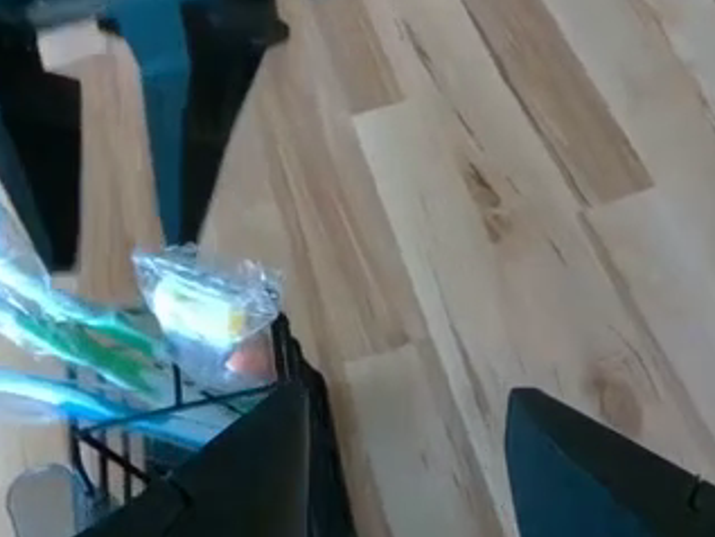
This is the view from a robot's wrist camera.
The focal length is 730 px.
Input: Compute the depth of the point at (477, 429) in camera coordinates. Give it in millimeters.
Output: 318 millimeters
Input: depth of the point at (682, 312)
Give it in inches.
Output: 13.2 inches
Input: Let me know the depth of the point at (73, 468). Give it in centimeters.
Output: 23.0 centimeters
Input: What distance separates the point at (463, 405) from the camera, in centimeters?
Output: 32.4 centimeters
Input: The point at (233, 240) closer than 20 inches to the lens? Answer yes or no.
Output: yes
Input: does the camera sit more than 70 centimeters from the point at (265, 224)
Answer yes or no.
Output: no
